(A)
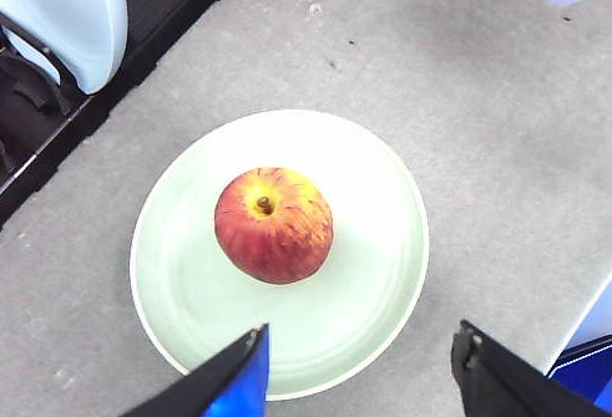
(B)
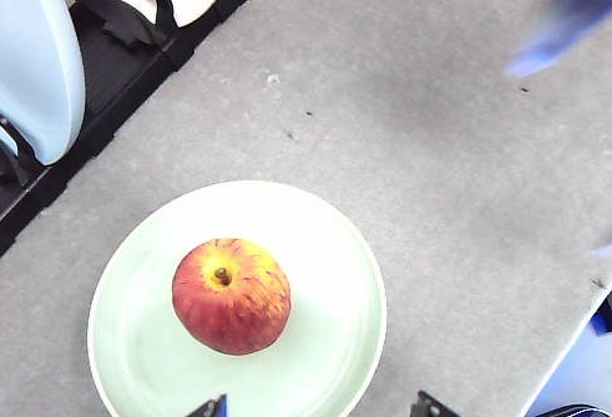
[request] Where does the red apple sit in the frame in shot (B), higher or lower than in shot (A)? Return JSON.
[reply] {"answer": "lower"}
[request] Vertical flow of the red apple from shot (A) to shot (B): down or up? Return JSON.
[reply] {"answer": "down"}
